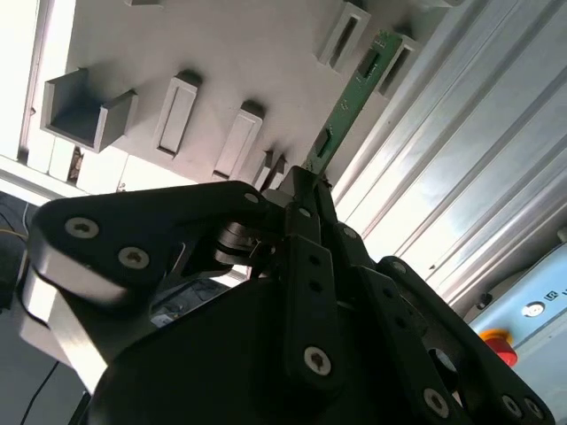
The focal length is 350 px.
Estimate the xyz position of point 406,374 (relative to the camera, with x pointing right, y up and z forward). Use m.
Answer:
(0.025, -0.033, 0.070)

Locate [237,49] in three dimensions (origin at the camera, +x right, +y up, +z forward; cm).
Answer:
(-2.9, 10.3, 22.5)

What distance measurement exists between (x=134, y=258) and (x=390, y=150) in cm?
22.8

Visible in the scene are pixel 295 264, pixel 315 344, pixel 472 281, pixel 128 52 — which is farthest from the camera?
pixel 472 281

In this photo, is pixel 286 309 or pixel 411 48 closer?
pixel 286 309

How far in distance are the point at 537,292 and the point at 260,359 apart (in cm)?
30.3

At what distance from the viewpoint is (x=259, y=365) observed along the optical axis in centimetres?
6.7

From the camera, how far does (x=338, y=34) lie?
0.198 m

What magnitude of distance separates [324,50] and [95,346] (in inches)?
7.59

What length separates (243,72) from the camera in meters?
0.232

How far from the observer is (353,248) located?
0.122m

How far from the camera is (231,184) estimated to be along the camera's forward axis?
118 millimetres

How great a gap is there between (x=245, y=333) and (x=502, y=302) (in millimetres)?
300

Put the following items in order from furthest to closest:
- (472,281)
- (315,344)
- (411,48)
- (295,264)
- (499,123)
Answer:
(472,281) → (499,123) → (411,48) → (295,264) → (315,344)

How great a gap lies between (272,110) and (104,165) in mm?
145

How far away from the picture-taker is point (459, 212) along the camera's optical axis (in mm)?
290

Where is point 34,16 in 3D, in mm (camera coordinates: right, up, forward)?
(-161, 126, 226)

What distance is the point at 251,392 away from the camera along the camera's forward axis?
0.062m

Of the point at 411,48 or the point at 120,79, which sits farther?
the point at 120,79

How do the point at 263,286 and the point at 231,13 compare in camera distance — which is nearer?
the point at 263,286

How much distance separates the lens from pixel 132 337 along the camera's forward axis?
0.070 m

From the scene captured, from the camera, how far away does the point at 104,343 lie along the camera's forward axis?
0.066 meters

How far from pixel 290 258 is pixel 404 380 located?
38mm
